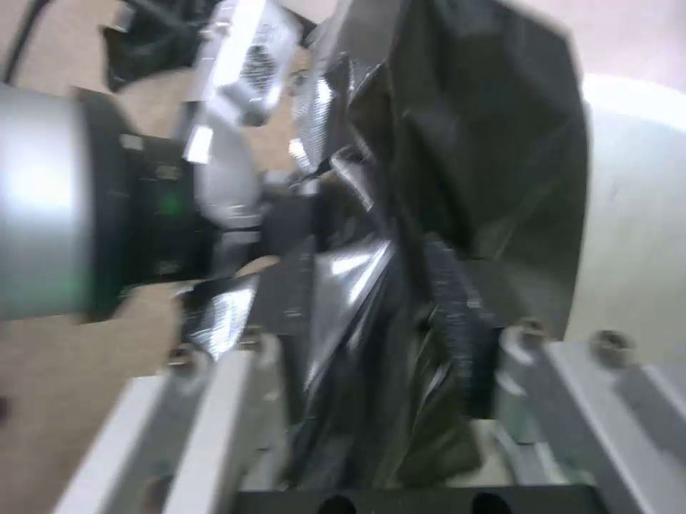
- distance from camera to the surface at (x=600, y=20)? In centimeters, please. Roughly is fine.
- 40 centimeters
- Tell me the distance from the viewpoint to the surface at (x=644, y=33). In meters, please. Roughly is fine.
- 0.38 meters
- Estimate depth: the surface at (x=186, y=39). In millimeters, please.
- 702 millimeters
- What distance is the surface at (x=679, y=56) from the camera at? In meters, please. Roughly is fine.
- 0.37 meters
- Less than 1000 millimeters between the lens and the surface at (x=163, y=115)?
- yes
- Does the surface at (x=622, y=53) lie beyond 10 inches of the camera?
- yes
